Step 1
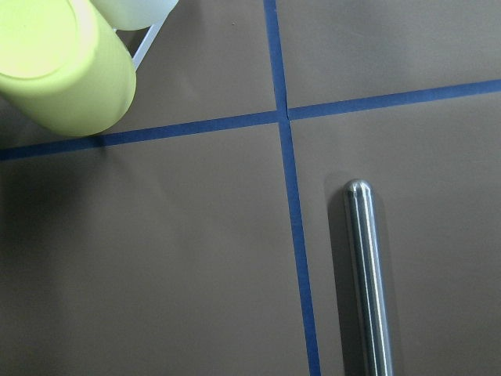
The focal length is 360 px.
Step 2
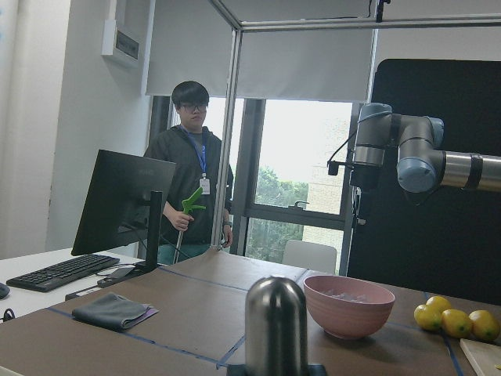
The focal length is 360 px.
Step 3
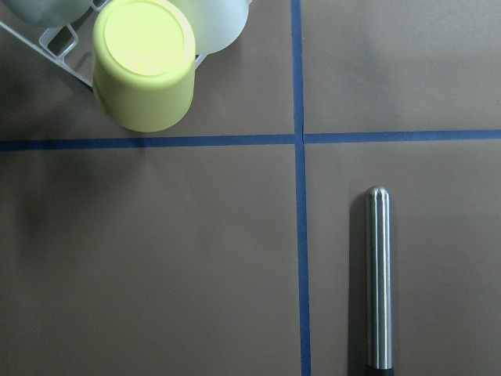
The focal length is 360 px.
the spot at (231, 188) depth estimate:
14.2 inches
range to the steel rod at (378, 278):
13.9 inches
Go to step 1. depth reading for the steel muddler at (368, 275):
11.7 inches
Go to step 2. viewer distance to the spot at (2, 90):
87.8 inches
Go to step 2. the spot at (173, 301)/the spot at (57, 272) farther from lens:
the spot at (57, 272)
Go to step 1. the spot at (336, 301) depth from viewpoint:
12.4 inches
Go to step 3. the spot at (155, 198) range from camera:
14.1 inches
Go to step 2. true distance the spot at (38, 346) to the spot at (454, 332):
33.4 inches
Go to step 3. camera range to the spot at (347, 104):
14.4 inches
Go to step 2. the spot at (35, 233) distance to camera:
88.3 inches
